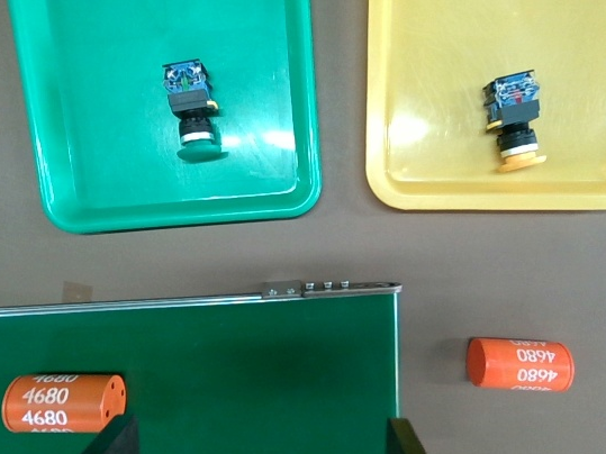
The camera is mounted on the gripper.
Q1. Teleop here, how wide is the orange cylinder at (41, 403) so I can set the jaws?
A1. 4.6cm

Q2. Please estimate the real-world length of the orange cylinder at (41, 403), taking its longest visible dimension.
A2. 9.7cm

Q3. How far off is the green tray at (103, 124) from whoever took this picture?
A3. 40.2cm

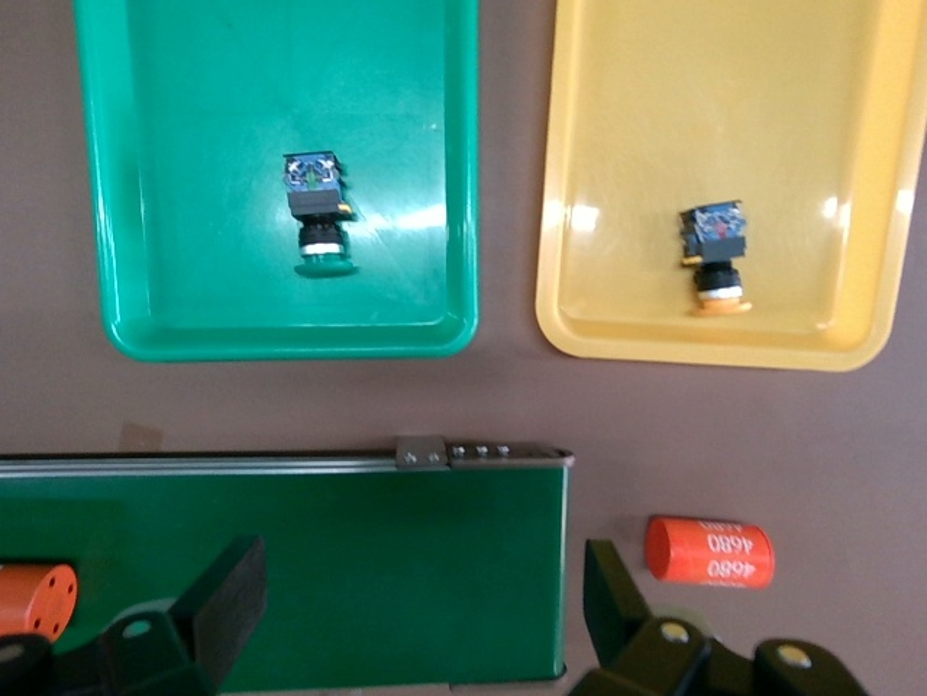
Q4. How far off is the green tray at (204, 90) from whoever took this picture?
A4. 38.1cm

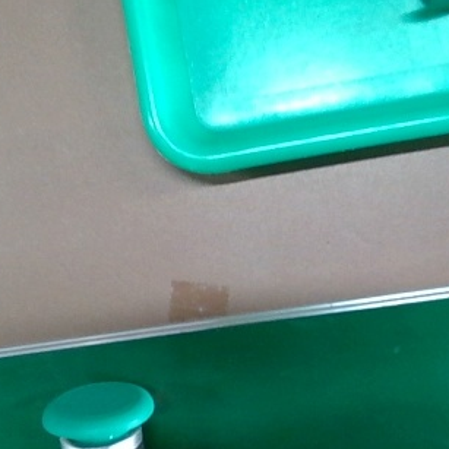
Q5. How far off is the green tray at (277, 53) from whoever took this picture?
A5. 26.9cm

